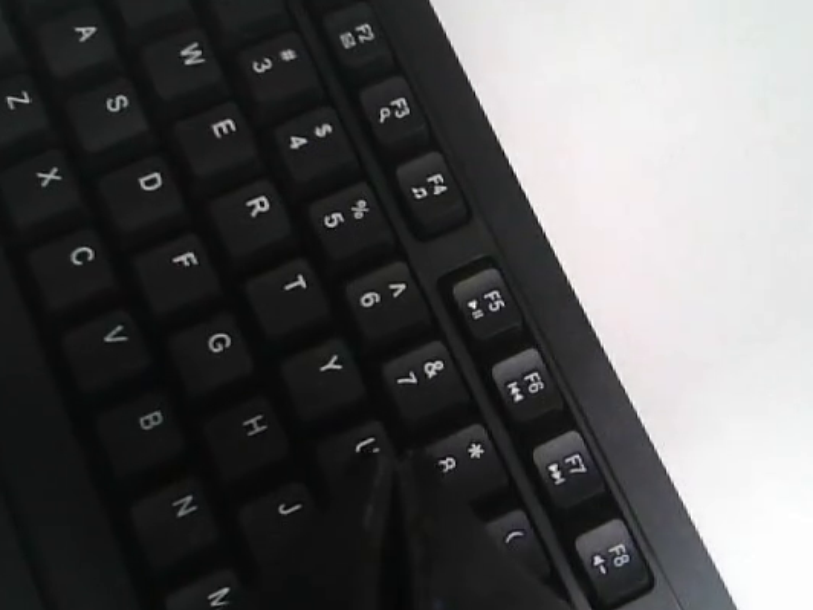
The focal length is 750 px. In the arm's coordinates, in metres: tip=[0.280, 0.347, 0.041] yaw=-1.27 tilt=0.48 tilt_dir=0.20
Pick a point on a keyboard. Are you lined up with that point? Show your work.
Keyboard: at (223, 251)
Going straight down, the gripper lands at: (378, 520)
Offset right in the image ~ -0.035 m
Offset up in the image ~ 0.057 m
Image right, in the arm's axes = (cos(yaw), sin(yaw)) = (cos(-1.27), sin(-1.27)) = (0.296, -0.955)
Image up, in the arm's axes = (-sin(yaw), cos(yaw)) = (0.955, 0.296)
Move = offset right * image right + offset up * image up = -0.035 * (0.296, -0.955) + 0.057 * (0.955, 0.296) = (0.044, 0.050) m
Target = tip + move = (0.280, 0.347) + (0.044, 0.050) = (0.324, 0.397) m
Length of the move = sqrt(0.044**2 + 0.050**2) = 0.067 m
Lined up (within 0.02 m)? 0.067 >= 0.02, so no
